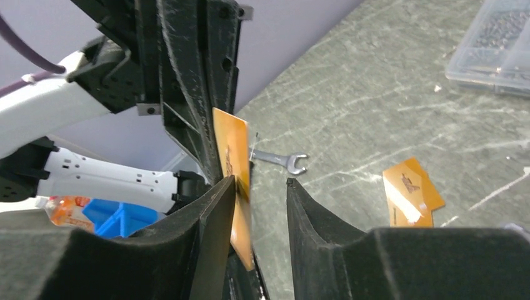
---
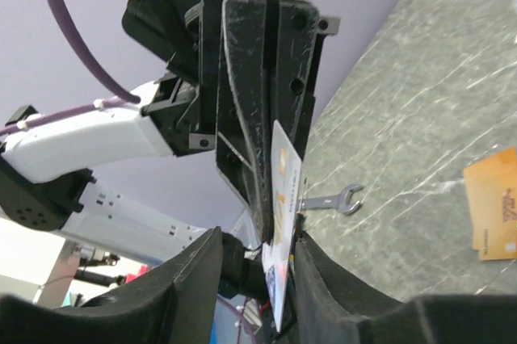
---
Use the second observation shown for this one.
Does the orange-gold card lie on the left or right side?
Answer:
Right.
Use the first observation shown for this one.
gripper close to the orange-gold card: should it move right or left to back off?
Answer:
Left.
